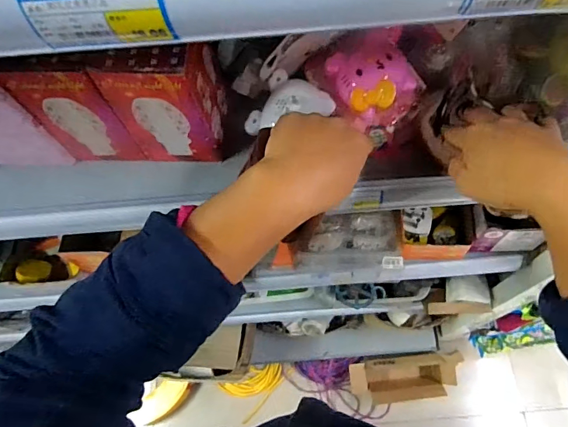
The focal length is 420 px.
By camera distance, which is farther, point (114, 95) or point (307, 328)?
point (307, 328)

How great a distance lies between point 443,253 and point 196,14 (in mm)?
538

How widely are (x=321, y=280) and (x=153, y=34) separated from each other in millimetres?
542

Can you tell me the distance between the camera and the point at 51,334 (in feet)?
0.95

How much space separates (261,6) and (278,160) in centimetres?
11.9

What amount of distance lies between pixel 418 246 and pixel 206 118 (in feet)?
1.28

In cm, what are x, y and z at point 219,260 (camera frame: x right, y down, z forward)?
(-4.7, 3.4, 30.8)

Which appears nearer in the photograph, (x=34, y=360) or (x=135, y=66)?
(x=34, y=360)

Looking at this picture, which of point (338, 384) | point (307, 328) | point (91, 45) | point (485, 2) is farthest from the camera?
point (338, 384)

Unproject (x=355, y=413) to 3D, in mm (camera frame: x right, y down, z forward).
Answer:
(233, 643, 1339)

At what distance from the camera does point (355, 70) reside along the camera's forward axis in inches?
15.76

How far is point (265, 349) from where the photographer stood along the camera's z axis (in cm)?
138.7

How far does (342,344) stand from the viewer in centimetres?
127.4

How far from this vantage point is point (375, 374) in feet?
4.21

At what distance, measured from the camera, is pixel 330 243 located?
692mm

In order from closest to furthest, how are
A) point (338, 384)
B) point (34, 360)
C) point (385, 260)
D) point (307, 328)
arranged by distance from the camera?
point (34, 360)
point (385, 260)
point (307, 328)
point (338, 384)

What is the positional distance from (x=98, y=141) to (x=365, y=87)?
0.27m

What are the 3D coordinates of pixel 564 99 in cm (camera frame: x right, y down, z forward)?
(29.2, -11.9, 41.2)

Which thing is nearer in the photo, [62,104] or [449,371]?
[62,104]

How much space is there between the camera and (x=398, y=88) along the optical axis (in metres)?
0.41

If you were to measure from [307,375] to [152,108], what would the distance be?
1.20 metres

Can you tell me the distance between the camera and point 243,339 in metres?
1.07

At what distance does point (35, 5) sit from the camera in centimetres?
21.4
